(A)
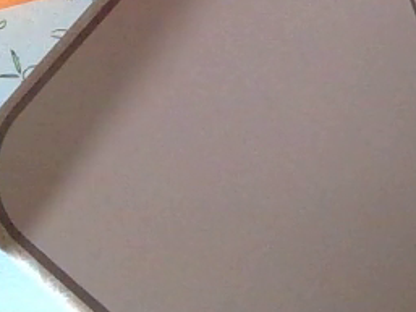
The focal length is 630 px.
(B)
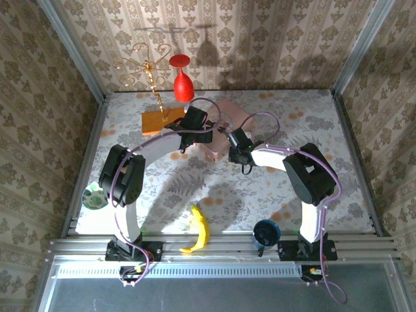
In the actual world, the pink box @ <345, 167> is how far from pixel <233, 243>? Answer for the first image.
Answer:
0.8 inches
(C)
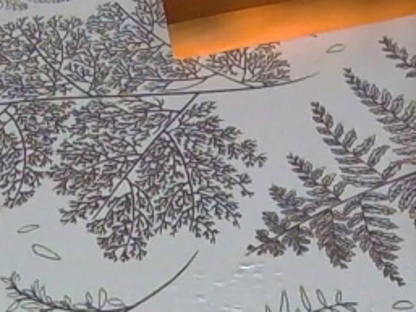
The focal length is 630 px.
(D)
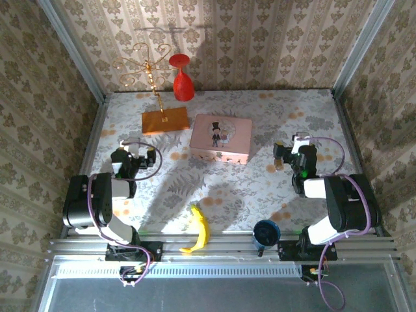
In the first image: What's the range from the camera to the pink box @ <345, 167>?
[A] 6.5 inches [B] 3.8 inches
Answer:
B
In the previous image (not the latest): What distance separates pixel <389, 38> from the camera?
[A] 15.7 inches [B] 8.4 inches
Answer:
B
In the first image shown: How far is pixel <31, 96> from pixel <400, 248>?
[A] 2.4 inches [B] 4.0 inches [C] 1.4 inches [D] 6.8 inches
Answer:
A
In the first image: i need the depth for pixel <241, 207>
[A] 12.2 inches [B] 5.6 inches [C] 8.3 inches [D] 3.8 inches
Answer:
D
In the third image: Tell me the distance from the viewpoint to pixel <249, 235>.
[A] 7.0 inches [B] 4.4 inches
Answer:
A
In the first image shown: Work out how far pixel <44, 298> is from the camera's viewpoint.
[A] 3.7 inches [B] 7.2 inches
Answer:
B
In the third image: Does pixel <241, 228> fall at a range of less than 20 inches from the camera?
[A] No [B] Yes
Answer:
B
